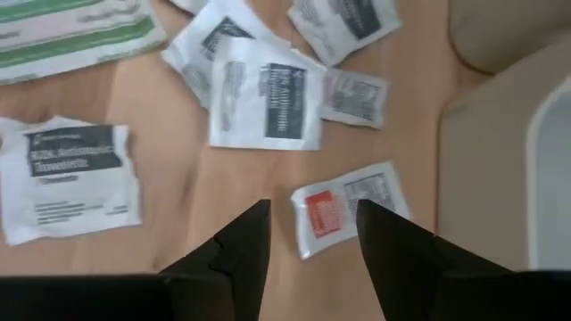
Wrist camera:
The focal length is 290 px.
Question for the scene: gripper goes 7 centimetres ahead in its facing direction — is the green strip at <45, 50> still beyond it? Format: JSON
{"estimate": false}
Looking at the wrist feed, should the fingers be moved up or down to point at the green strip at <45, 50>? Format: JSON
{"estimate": "up"}
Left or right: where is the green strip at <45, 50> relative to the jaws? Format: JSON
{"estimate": "left"}
